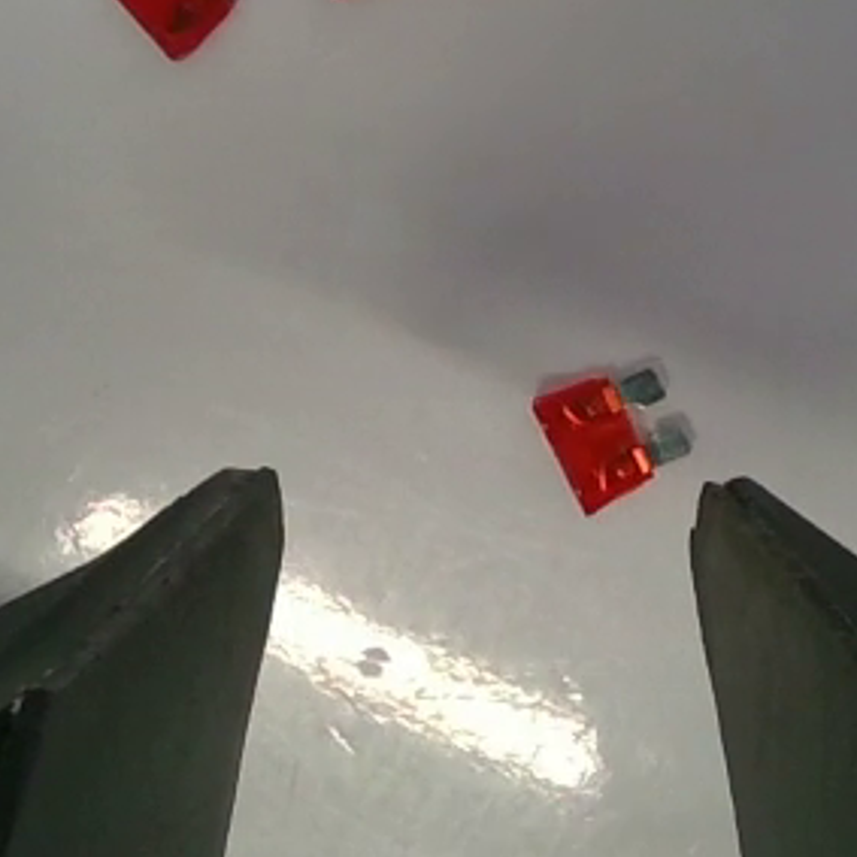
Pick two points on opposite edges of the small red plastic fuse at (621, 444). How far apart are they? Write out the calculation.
Physical span: about 1.7 cm
Edge pixels: (588, 380), (641, 482)
Apparent span = sqrt((641 - 588)^2 + (482 - 380)^2) = 115 px
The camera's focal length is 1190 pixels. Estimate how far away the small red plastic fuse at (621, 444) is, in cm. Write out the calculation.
Depth = focal length * physical span / apparent span = 1190 * 1.7 / 115 = 17.6 cm
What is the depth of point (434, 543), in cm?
18.5
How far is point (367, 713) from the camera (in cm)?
19.4
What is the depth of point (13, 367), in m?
0.186
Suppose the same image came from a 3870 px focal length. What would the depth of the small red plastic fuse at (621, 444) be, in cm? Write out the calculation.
Depth = focal length * physical span / apparent span = 3870 * 1.7 / 115 = 57.2 cm
